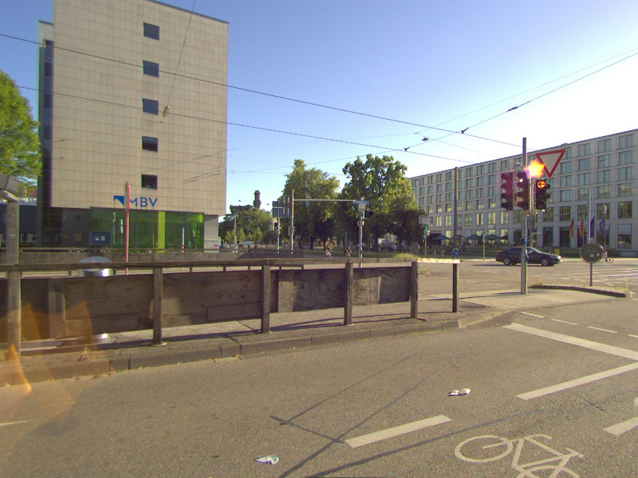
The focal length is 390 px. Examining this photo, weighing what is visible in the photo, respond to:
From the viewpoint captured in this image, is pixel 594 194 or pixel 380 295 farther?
pixel 594 194

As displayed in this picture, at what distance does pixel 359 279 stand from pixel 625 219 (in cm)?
8568

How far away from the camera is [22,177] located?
3007cm

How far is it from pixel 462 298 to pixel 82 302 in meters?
8.03

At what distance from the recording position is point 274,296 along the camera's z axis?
593 cm

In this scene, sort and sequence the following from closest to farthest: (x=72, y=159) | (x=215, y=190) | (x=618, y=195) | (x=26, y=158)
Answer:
1. (x=26, y=158)
2. (x=72, y=159)
3. (x=215, y=190)
4. (x=618, y=195)

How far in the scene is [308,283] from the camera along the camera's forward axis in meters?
6.19

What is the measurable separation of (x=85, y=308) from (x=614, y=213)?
3287 inches

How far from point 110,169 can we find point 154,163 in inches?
142

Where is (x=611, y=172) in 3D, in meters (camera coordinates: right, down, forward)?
(56.88, -12.38, 72.63)

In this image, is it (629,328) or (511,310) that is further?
(511,310)

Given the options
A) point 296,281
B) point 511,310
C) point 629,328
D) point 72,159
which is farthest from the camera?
point 72,159

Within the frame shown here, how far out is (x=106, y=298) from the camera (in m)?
4.97

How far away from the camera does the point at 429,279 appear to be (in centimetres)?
1538

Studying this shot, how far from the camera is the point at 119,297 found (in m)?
5.05

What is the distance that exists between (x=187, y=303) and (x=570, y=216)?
8572cm

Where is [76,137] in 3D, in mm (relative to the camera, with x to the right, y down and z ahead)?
(-20241, -8197, 34506)

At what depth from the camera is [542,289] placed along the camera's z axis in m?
11.3

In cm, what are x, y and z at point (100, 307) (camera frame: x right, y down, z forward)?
(-262, 79, 492)

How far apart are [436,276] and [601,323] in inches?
382

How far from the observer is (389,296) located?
6.97m

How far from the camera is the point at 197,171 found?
3881cm

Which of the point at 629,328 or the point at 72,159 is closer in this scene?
the point at 629,328
